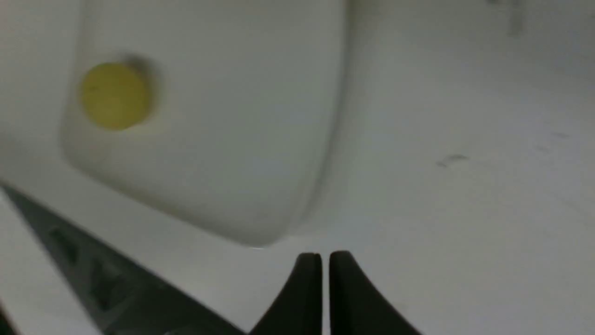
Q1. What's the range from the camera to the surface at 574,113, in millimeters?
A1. 251 mm

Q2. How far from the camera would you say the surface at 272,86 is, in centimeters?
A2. 31.1 cm

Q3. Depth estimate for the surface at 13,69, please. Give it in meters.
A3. 0.407 m

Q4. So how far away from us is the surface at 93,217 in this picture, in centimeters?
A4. 36.3 cm

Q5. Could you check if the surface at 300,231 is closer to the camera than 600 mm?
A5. yes

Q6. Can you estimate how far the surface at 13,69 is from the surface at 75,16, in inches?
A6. 3.5 in

